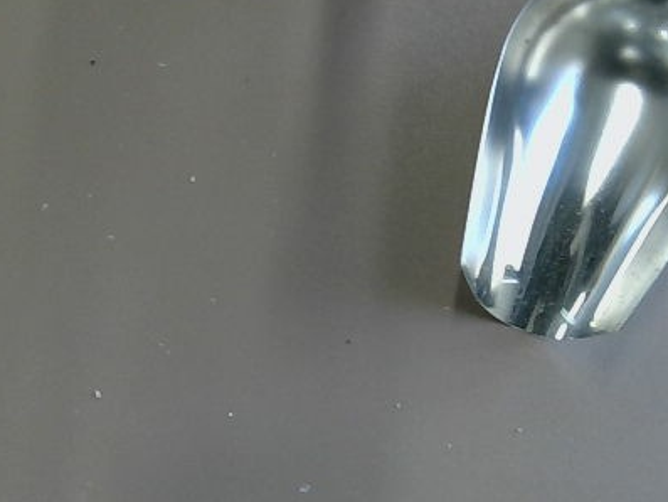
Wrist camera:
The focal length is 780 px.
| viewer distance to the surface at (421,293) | 32 centimetres |
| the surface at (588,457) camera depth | 30 centimetres |
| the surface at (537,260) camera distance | 30 centimetres |
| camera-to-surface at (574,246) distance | 30 centimetres |
